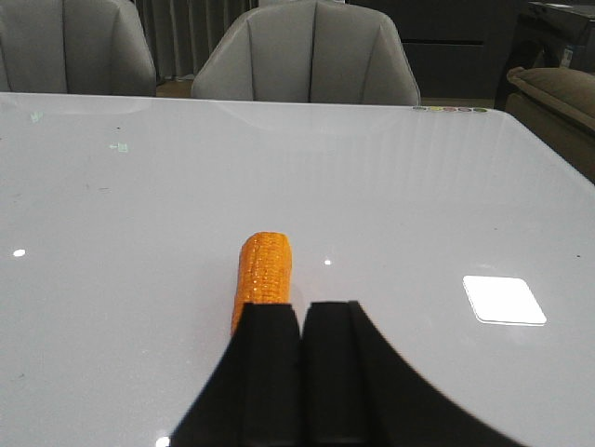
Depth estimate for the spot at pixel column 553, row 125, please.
1.364 m
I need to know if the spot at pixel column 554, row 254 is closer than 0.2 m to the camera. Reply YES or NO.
NO
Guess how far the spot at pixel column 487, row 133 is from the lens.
0.747 m
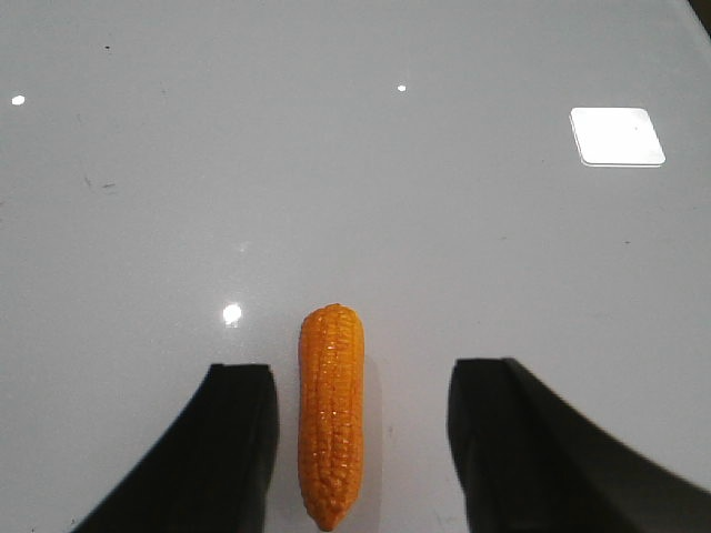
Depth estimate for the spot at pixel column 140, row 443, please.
0.358 m
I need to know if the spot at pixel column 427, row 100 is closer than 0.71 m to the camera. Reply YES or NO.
YES
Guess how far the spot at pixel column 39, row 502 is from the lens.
0.338 m
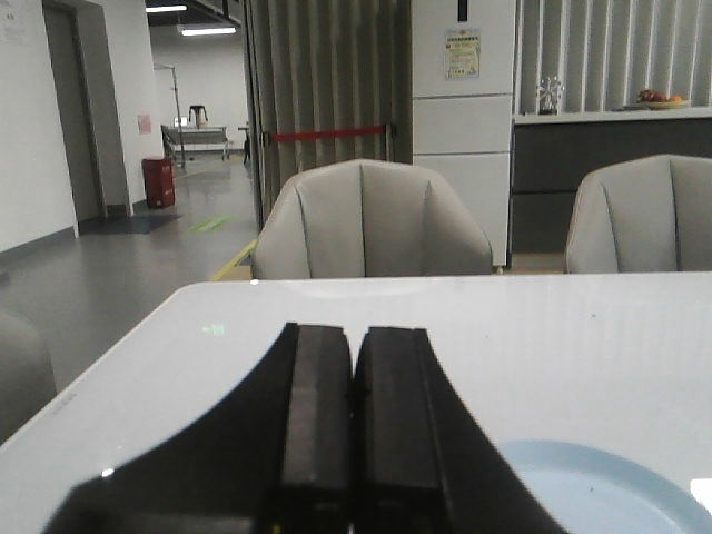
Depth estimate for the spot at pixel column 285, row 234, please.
1.111 m
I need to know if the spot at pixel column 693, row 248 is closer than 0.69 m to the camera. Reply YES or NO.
NO
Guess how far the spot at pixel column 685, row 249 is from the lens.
1.065 m
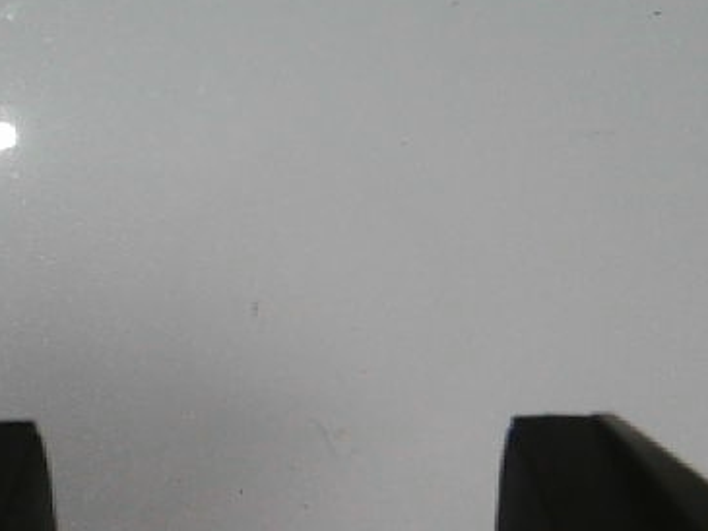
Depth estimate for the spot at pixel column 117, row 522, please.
0.360 m
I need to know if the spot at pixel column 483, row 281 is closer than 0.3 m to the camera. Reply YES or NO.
NO
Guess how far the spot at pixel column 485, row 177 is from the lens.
0.435 m
